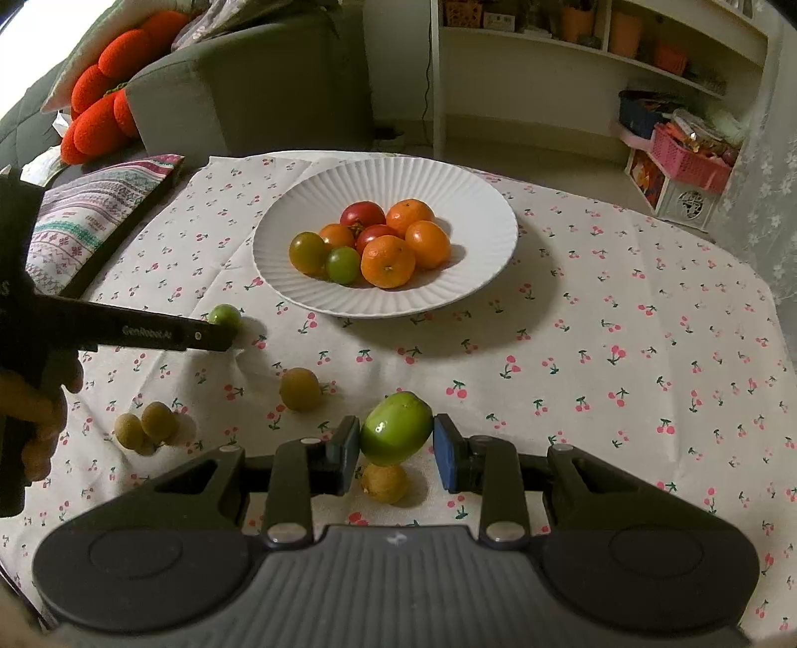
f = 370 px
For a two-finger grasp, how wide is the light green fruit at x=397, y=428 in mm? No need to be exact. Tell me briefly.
Around 30mm, I'd say.
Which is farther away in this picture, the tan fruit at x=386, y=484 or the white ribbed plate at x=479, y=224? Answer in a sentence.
The white ribbed plate lies farther out.
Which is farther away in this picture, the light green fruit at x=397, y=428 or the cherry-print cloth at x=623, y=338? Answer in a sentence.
The cherry-print cloth is further away.
